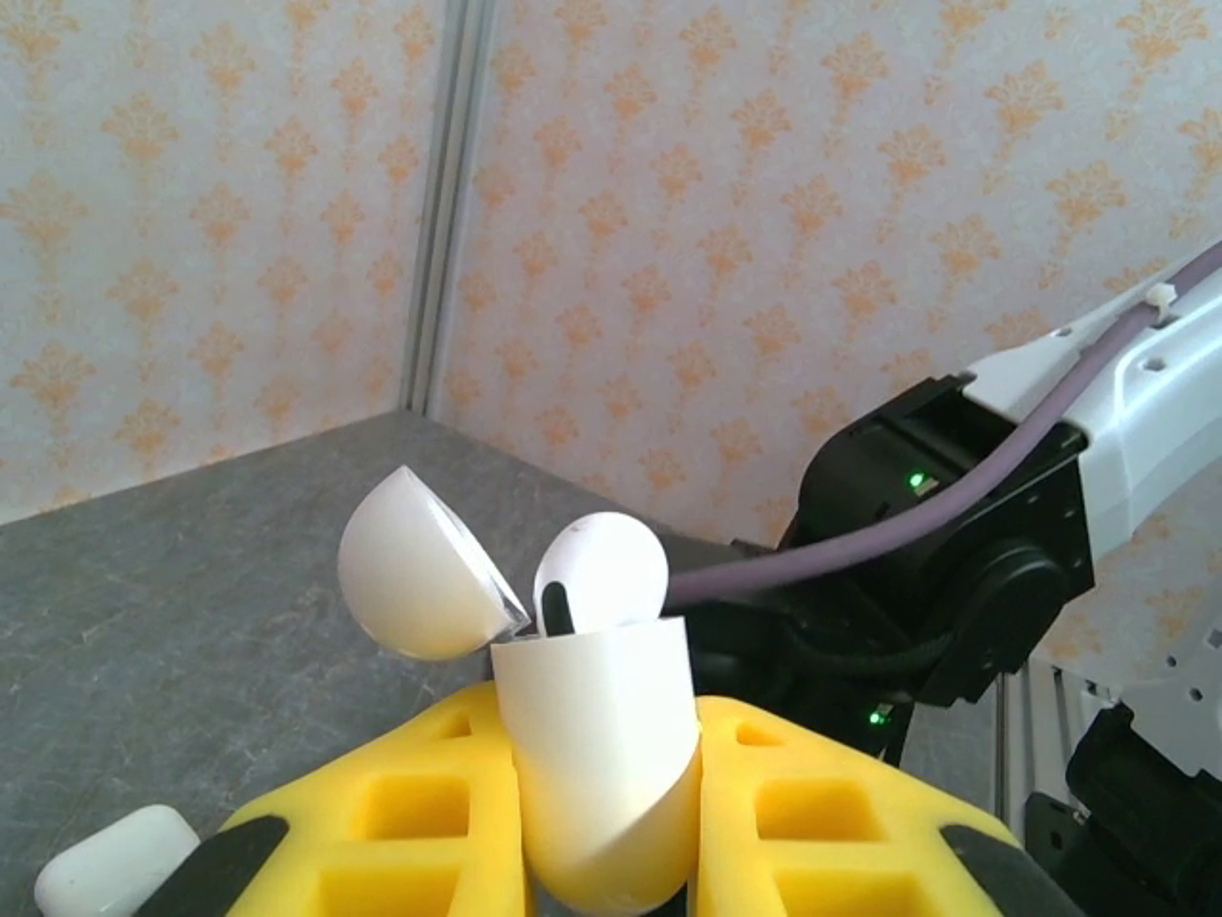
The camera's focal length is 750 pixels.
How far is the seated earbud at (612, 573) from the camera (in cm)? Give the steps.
Physical span: about 1.7 cm
Opposite edges: (537, 573), (667, 573)
Span in pixels = 667 - 537 = 130 px
Depth = focal length * physical span / span in pixels = 750 * 1.7 / 130 = 9.8 cm
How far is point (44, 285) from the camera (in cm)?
54.9
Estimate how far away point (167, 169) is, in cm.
59.6
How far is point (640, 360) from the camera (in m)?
0.82
